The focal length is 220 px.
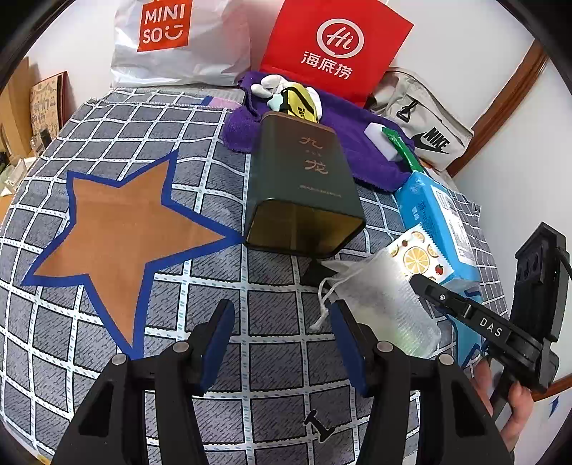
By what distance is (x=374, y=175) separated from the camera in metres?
0.250

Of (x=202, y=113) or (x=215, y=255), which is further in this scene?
(x=202, y=113)

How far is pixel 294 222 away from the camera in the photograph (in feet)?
0.479

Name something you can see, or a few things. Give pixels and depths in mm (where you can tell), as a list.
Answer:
- white sponge (381,140): 339 mm
- purple towel (358,150)
- yellow pouch (300,104): 248 mm
- red paper bag (333,47)
- dark green tin (304,186): 137 mm
- sachet (418,256): 191 mm

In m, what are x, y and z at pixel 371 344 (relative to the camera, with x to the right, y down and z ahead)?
(0.036, 0.039, 0.077)

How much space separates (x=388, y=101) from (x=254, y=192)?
443 mm

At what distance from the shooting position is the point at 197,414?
102 millimetres

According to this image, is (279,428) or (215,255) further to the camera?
(215,255)

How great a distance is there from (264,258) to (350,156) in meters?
0.162

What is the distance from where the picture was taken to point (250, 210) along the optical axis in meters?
0.146

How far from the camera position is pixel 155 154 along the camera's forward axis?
0.185m

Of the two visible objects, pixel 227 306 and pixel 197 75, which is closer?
pixel 227 306

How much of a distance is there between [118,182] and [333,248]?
0.205m

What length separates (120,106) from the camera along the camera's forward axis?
0.646 feet

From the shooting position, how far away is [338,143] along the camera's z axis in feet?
0.617

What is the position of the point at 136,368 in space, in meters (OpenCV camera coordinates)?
(-0.058, 0.047, 0.063)

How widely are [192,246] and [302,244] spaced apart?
0.085 metres

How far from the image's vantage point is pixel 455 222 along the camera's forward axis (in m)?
0.222
